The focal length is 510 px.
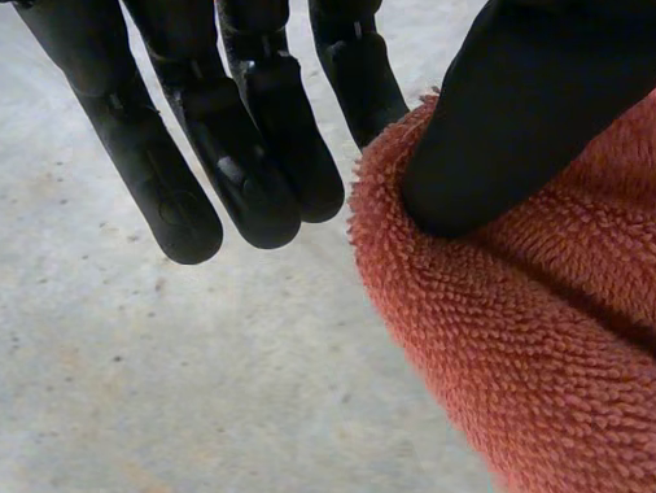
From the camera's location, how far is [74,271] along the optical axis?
2.260 ft

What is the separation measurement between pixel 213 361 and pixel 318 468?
0.178 meters

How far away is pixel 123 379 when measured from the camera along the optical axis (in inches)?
24.40

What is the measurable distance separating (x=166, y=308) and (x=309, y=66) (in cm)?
44.9

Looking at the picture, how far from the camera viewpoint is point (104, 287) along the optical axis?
2.216 ft

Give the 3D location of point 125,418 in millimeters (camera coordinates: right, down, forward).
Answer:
(-241, 204, 599)

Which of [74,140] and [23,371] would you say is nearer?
[23,371]

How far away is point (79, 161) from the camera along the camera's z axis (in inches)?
30.43

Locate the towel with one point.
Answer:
[581, 362]

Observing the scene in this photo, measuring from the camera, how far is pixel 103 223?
2.363 ft

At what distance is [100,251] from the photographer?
0.701m

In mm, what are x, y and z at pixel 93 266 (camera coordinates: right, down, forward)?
(-320, 27, 690)

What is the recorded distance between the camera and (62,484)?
57.1 centimetres

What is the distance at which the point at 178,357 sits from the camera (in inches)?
24.73

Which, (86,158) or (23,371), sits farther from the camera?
(86,158)

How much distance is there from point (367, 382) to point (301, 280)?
15.4 cm

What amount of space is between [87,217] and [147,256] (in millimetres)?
118
